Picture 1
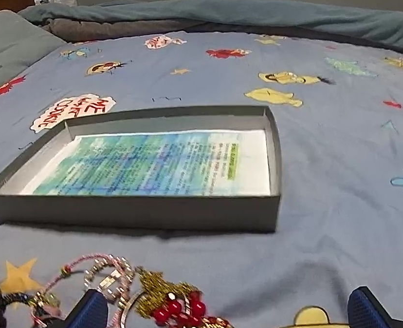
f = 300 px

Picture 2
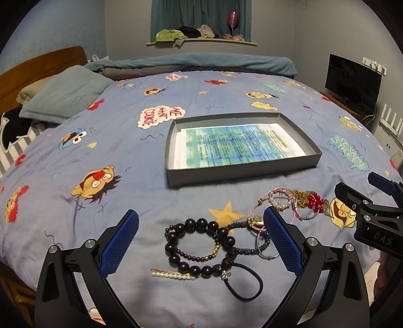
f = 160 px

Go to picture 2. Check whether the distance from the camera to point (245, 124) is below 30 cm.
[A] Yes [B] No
B
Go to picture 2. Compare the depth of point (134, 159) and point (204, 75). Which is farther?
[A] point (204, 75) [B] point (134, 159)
A
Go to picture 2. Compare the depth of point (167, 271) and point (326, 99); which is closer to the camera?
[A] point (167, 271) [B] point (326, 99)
A
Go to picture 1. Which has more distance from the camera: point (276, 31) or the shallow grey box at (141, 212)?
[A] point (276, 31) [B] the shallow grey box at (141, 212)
A
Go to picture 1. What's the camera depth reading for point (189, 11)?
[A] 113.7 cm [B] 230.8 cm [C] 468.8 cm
A
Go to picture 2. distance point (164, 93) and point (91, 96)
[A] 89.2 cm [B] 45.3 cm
B
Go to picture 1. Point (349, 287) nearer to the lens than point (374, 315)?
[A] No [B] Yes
A
